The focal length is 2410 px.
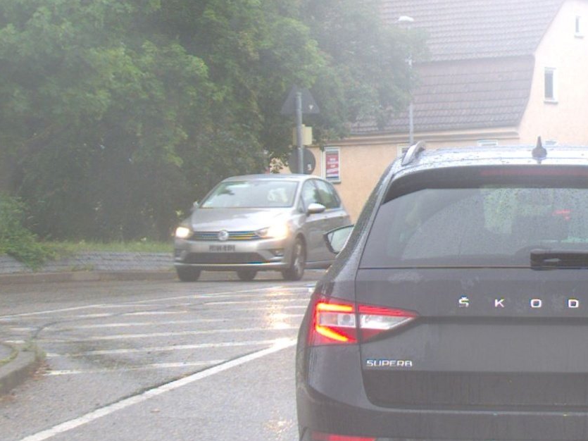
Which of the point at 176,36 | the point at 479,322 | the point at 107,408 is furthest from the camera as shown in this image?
the point at 176,36

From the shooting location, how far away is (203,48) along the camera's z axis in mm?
41020

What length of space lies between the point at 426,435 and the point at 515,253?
0.65 m

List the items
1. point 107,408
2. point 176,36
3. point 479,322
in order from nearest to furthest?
1. point 479,322
2. point 107,408
3. point 176,36

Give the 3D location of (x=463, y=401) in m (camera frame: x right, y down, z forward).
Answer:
(0.55, 0.58, 7.79)

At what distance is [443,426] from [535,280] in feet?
1.82

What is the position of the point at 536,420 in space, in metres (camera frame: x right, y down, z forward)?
(0.77, 0.63, 7.62)

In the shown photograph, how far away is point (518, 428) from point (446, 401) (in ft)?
0.82

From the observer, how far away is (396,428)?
7.80m

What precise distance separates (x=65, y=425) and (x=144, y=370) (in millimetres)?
3660

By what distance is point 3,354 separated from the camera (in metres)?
15.8

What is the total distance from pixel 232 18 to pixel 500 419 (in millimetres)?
36259

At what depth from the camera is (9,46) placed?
32493 mm

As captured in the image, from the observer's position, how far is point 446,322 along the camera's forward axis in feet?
25.9

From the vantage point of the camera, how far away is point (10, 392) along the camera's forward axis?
13.7 m

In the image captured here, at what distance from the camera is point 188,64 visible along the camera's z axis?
41.1 m

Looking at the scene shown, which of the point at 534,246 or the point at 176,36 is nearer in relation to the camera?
the point at 534,246

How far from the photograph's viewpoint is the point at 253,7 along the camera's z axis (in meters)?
44.2

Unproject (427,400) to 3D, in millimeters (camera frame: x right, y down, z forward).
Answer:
(432, 577, 7796)

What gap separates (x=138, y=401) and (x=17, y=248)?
62.6ft

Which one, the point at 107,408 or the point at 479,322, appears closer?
the point at 479,322

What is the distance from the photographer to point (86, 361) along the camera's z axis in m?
16.4
